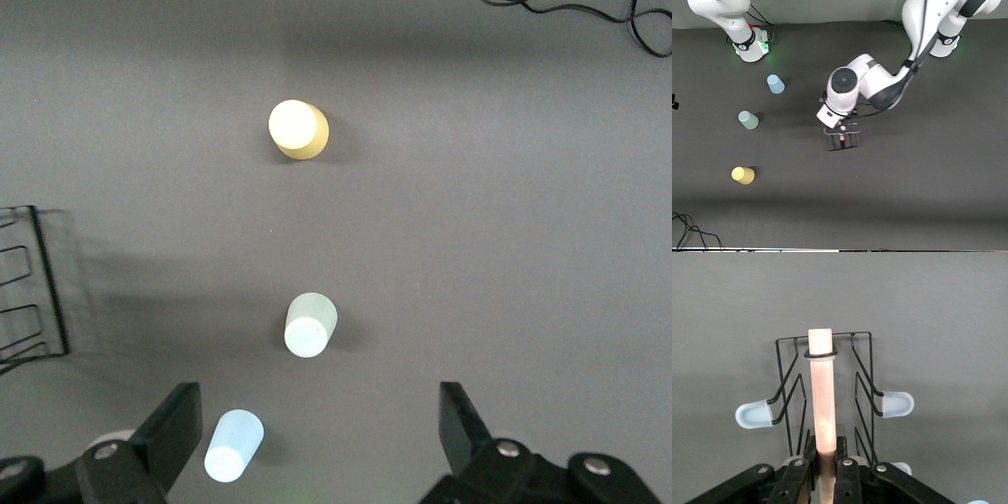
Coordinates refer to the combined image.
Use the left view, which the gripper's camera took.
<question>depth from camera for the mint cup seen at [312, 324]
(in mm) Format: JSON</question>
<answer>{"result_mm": 523}</answer>
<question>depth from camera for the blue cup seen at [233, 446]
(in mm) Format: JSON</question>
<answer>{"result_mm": 572}</answer>
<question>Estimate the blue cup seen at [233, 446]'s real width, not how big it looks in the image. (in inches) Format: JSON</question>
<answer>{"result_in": 2.6}</answer>
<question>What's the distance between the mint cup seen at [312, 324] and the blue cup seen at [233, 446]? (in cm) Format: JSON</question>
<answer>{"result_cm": 22.1}</answer>
